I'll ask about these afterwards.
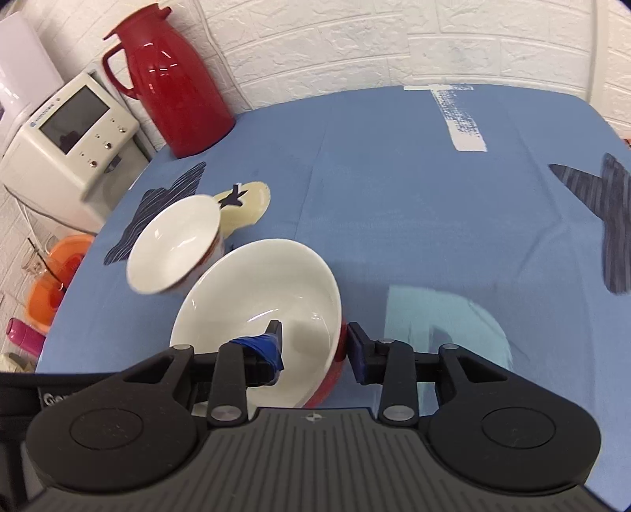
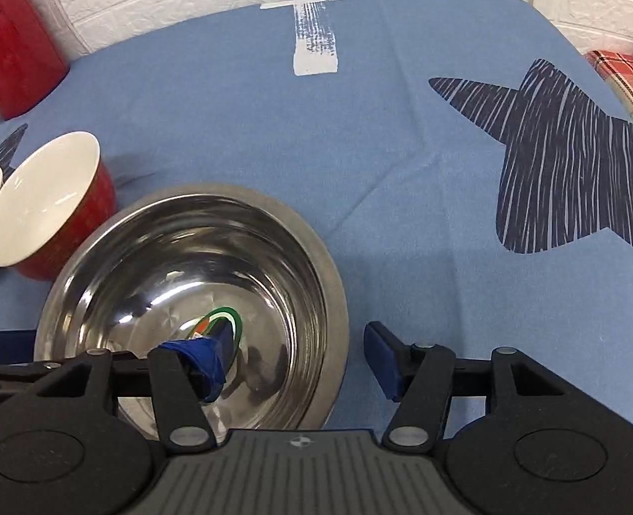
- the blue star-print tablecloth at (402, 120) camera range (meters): 0.24
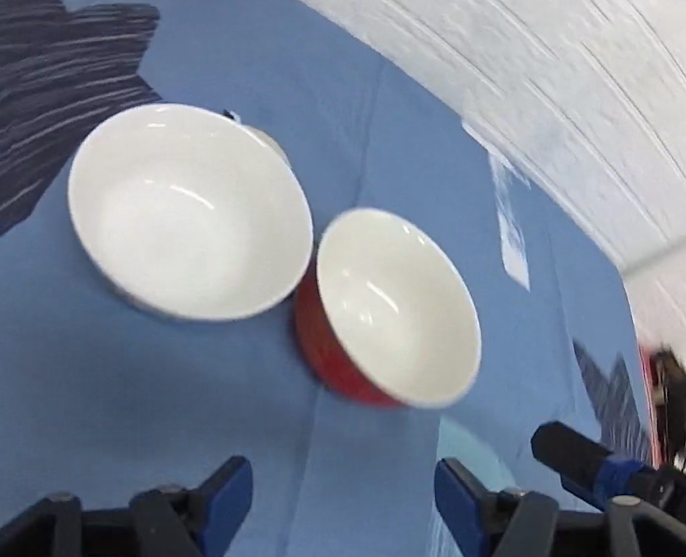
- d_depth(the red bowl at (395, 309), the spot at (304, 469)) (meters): 0.06
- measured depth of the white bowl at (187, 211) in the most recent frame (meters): 0.25
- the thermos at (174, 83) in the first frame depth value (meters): 0.38
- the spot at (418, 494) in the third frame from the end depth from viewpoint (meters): 0.03
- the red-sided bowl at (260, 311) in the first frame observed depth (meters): 0.17
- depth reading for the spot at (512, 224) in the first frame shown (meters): 0.21
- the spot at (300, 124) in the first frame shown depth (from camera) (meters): 0.42
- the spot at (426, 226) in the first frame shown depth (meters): 0.24
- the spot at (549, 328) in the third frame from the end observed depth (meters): 0.16
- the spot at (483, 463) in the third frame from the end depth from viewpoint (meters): 0.04
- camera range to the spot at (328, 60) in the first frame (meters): 0.42
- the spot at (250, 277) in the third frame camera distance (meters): 0.23
